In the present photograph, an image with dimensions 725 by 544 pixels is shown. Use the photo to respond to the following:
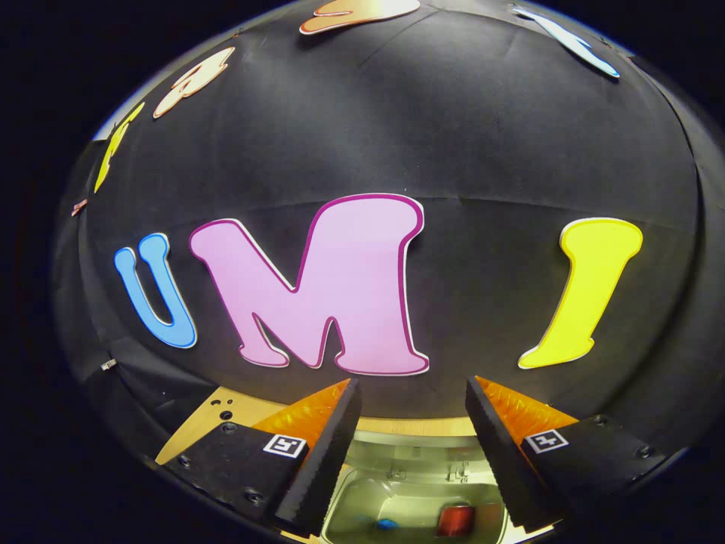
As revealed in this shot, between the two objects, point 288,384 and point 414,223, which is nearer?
point 414,223

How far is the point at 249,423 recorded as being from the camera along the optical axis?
55.3cm

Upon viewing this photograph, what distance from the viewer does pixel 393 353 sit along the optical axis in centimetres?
33.1

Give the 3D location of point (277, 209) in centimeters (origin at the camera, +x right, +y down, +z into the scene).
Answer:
(-10.3, -8.3, 27.2)

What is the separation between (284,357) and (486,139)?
455mm

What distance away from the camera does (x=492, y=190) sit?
0.706 ft

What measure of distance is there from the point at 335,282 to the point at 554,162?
0.303 metres

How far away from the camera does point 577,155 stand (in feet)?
0.547

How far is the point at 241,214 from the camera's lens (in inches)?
11.21

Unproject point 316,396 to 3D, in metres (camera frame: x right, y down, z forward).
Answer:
(-0.029, 0.077, 0.120)

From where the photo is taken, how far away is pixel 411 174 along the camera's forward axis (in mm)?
229

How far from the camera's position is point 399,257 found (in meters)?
0.265

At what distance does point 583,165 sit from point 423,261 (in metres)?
0.244

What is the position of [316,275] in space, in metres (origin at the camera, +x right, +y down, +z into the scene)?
(-0.057, 0.004, 0.296)

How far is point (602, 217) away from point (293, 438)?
1.222 feet

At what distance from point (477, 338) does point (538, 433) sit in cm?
25.7

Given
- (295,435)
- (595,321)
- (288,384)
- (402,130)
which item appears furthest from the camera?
(288,384)

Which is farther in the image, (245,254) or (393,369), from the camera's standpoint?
(393,369)

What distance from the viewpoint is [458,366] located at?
330 millimetres

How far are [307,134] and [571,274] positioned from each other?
14.46 inches

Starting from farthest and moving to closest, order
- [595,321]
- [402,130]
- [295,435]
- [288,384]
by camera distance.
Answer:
[288,384], [595,321], [402,130], [295,435]

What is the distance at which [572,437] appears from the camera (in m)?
0.040

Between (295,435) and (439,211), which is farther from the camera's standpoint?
(439,211)
